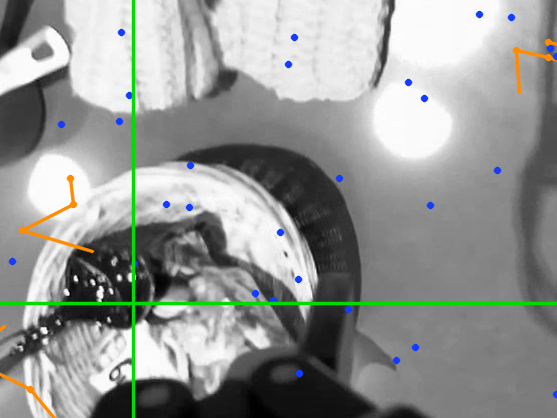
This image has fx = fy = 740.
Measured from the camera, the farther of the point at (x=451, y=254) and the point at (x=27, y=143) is the point at (x=27, y=143).
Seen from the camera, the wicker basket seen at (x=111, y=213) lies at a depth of 44.6 cm.
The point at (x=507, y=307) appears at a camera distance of 43.2 cm.
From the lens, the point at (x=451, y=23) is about 39.9 cm away.
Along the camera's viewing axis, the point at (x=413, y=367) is 46.5 cm out.
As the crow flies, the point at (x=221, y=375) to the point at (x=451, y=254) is 15.0 cm.
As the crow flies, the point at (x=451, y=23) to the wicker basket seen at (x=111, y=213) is 22.0 cm.
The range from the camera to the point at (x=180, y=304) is 44.3 cm.
